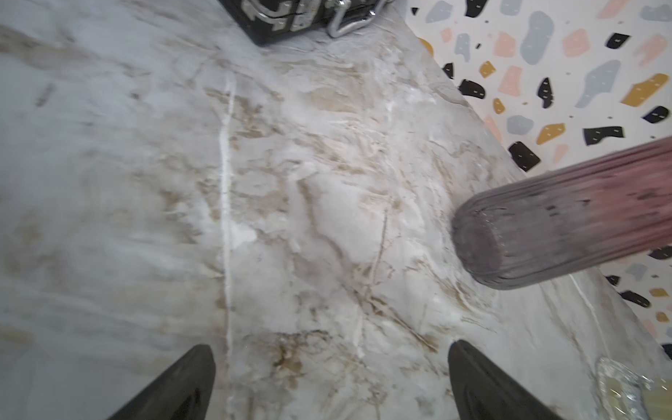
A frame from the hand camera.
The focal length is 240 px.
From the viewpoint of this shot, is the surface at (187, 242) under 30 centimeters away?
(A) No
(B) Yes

(B)

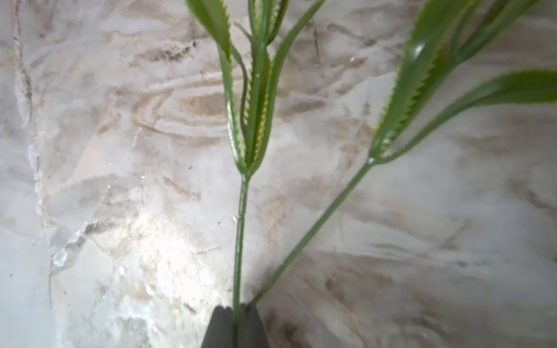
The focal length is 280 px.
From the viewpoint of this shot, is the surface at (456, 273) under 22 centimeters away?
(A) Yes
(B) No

(A)

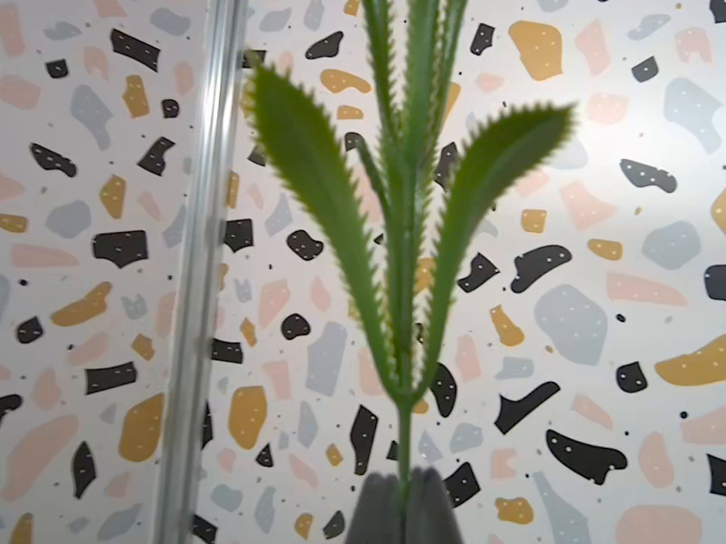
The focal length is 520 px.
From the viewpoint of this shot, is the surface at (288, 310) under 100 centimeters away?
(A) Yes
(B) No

(A)

